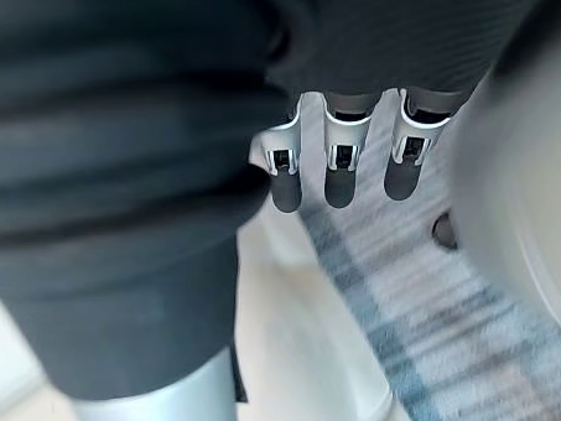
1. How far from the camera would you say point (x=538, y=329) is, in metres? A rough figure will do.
about 0.46 metres
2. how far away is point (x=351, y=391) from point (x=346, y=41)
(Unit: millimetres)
about 334 millimetres
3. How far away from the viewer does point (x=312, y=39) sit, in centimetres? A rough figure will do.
about 7 centimetres
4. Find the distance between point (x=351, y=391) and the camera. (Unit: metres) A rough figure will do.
about 0.34 metres
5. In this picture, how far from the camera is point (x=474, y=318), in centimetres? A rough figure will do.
about 49 centimetres
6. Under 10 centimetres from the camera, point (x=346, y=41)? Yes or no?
yes
